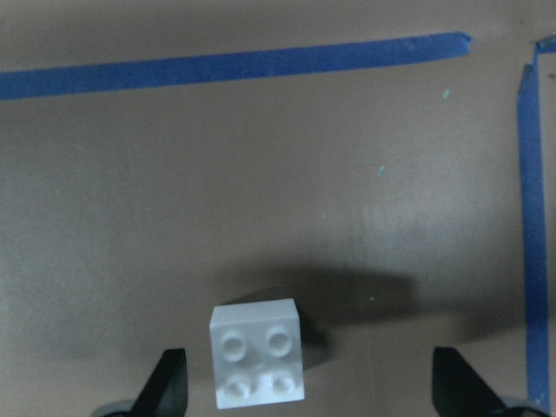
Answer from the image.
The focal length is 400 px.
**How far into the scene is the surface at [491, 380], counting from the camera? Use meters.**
Approximately 0.174 meters.

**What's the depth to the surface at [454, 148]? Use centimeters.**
Around 16.4 centimeters.

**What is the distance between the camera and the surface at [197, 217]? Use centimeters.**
About 16.0 centimeters.

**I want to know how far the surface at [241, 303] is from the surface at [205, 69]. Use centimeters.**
I'd say 9.4 centimeters.

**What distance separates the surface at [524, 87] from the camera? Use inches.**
Looks like 6.4 inches.

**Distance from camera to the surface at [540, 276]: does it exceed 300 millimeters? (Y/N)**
N

